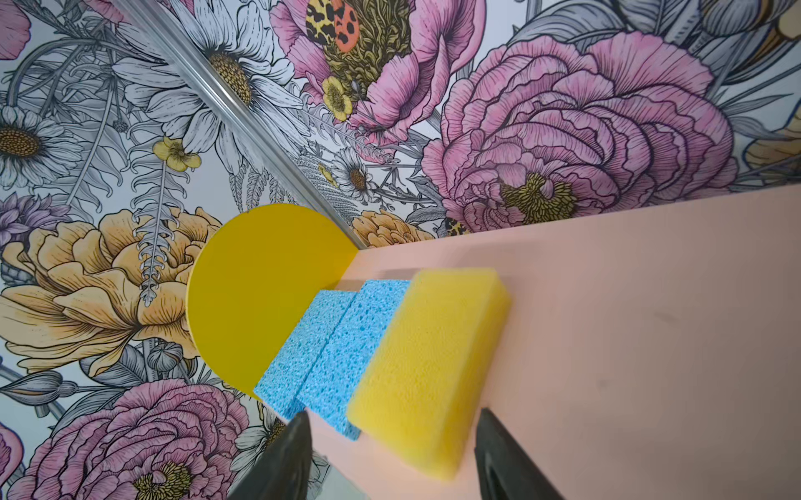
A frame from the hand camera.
How far is the light blue sponge at 332,381 displaced sideways from the gripper fingers? Round it. Say it as you would aloud.
Two inches left

Relative to where the hand is now, is the small yellow sponge at 413,405 left or right?
Right

How far forward until the jaws are level with the light blue sponge at 332,381? Round it. Say it as you would aloud.
Four inches

